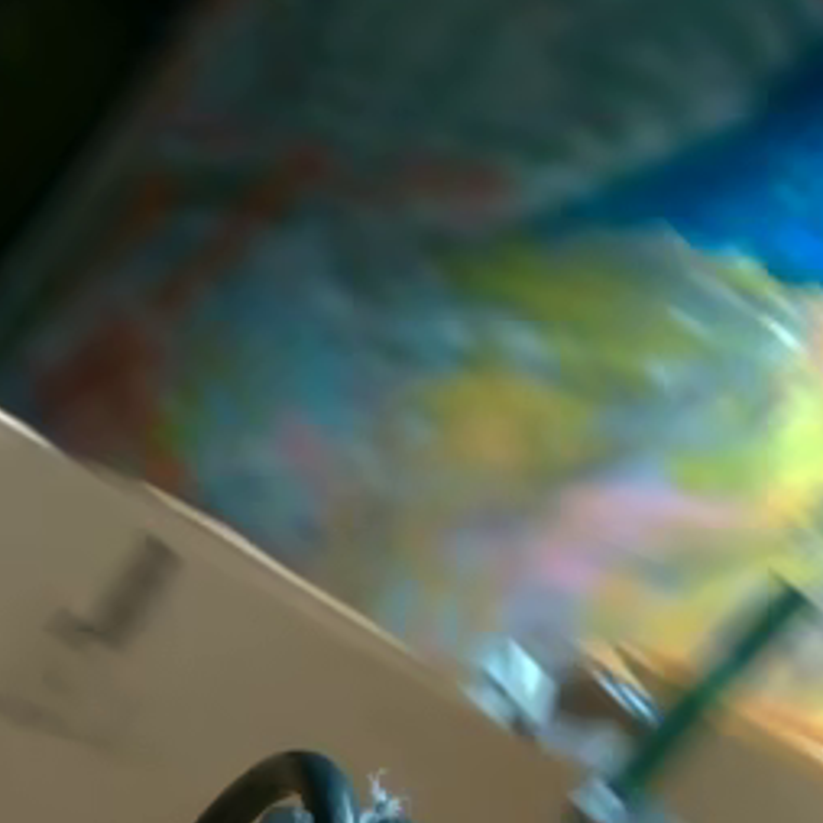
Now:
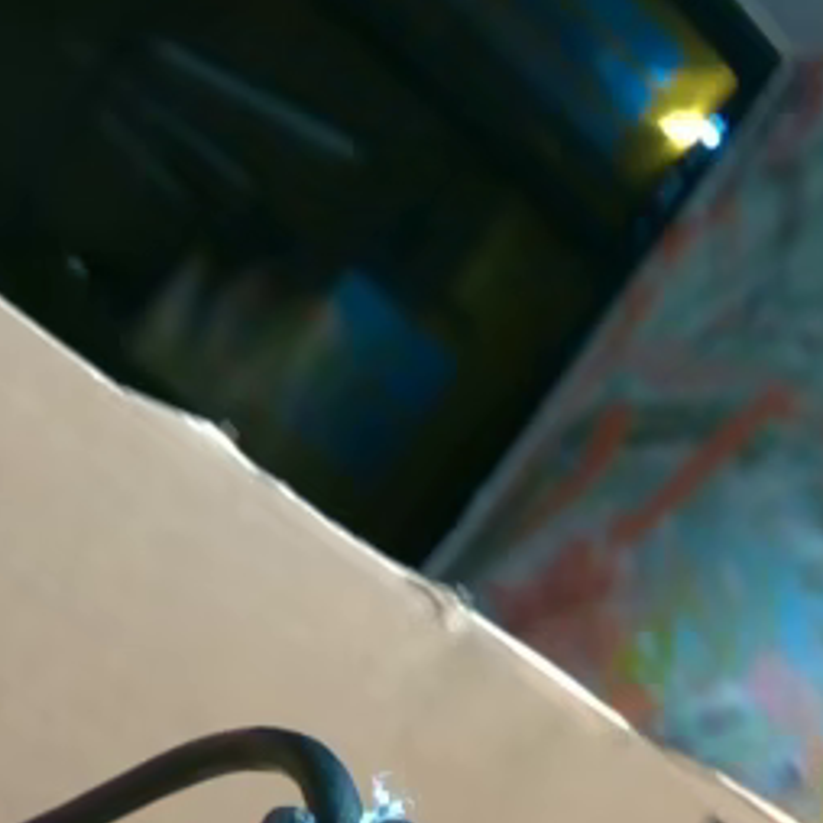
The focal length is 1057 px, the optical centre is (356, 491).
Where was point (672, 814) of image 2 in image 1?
[104, 537]
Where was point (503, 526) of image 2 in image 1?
[43, 297]
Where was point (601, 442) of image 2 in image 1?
[138, 207]
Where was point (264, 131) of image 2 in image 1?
out of view
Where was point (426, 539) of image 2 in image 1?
out of view
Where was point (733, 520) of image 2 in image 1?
[264, 283]
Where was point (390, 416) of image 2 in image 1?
out of view
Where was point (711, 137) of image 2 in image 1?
out of view
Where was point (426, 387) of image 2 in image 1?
out of view
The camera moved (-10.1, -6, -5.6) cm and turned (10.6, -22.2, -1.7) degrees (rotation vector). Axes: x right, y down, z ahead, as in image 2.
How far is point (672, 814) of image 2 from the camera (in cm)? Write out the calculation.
Same point in image 1: (104, 537)
Lens distortion: small
Without the rotation = (104, 537) rotated by (-10.6, 22.2, 1.7) degrees = (515, 735)
Disparity in x = 515 − 672 = -157 px
Pixels from centre = 515 − 356 = 159 px
Depth = (focal length × move right − pixels from centre × move ahead) ÷ disparity = (1057 × (-10.1) − 159 × (-5.6)) ÷ (-157) = (-10675.7 − (-890.4)) ÷ (-157) = -9785.3 ÷ (-157) = 62.3 cm
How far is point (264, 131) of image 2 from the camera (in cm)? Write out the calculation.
Same point in image 1: out of view, so can't triangulate
Depth by eye ≈ 234.1 cm
